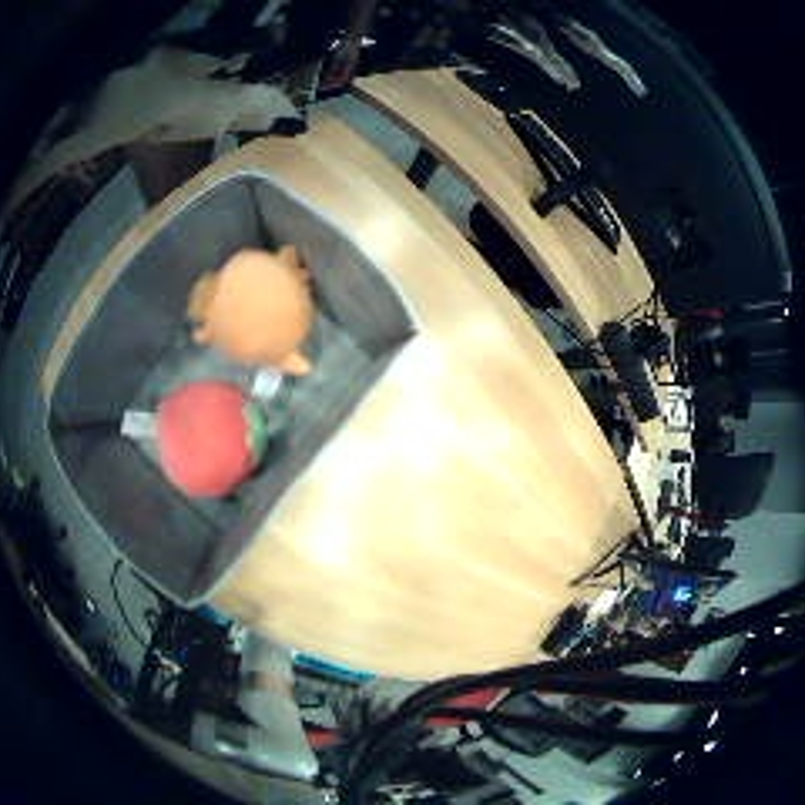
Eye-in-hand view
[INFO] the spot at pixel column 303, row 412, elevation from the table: 15 millimeters
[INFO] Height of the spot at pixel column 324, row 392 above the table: 16 millimeters
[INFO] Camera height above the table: 350 millimeters
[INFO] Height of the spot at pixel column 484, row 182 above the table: 61 millimeters
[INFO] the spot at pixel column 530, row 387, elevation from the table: 0 millimeters
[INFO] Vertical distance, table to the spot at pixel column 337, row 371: 17 millimeters
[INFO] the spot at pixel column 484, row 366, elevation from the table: 0 millimeters
